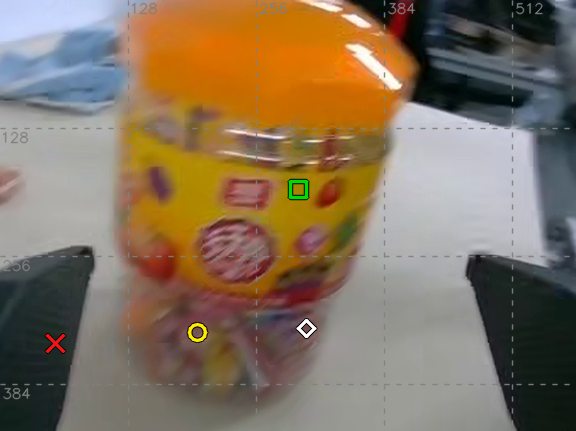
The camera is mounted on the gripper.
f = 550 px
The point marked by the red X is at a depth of 3.1 in.
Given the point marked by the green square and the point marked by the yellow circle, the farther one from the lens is the point marked by the yellow circle.
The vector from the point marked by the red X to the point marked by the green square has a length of 5.8 in.
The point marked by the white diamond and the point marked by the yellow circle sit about 2.0 in from each other.
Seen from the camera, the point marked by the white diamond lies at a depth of 10.3 in.
